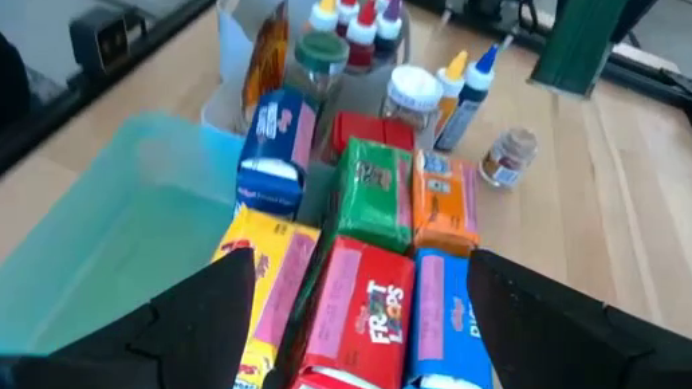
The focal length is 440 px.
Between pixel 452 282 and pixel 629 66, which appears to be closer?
pixel 452 282

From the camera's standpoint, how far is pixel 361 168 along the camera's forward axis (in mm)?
247

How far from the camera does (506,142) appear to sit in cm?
44.7

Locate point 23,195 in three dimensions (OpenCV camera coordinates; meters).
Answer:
(-0.242, 0.001, 0.314)

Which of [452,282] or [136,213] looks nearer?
[452,282]

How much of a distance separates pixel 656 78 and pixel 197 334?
0.891 metres

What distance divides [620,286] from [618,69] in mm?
464

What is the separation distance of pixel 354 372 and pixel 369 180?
105 mm

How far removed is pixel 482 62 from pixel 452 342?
1.030 feet

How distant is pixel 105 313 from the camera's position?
27.5cm

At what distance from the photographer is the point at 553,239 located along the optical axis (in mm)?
442

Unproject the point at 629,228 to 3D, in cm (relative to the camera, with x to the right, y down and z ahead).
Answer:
(30.8, 3.7, 48.6)

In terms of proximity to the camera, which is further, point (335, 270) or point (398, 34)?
point (398, 34)

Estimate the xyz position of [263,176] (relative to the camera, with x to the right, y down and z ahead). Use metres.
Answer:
(-0.042, -0.009, 0.223)

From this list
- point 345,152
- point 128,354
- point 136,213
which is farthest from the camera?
point 136,213

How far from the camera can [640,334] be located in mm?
67

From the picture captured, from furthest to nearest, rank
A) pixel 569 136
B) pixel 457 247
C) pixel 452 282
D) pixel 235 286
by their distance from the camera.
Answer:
pixel 569 136, pixel 457 247, pixel 452 282, pixel 235 286

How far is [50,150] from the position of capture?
346 mm

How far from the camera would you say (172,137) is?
324mm

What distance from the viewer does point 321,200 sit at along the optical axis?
0.300 metres

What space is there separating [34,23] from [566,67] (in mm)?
2098

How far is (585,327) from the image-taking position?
68mm

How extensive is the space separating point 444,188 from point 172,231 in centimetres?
20.7
